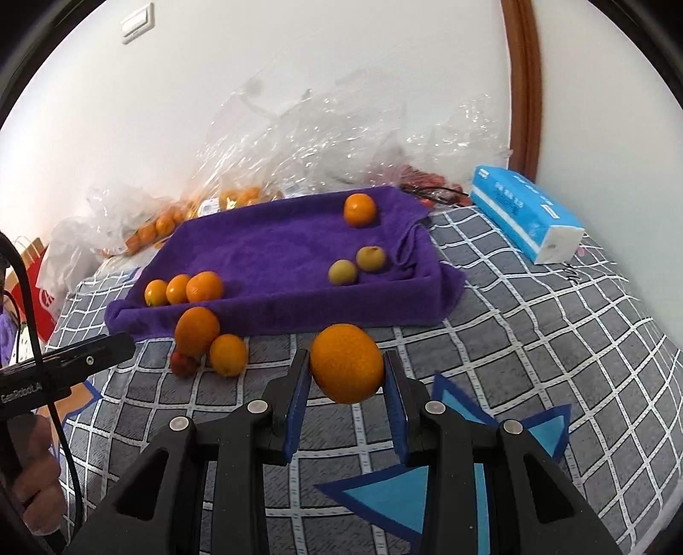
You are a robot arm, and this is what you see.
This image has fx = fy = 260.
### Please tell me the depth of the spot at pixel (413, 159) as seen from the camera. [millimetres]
Depth: 412 millimetres.

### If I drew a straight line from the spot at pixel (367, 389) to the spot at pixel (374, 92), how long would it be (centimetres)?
Roughly 49.9 centimetres in a straight line.

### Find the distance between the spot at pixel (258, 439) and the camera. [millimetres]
Around 66 millimetres.

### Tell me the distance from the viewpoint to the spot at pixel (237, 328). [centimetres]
Depth: 20.8 centimetres.

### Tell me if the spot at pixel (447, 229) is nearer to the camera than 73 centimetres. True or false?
true

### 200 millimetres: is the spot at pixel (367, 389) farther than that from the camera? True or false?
false

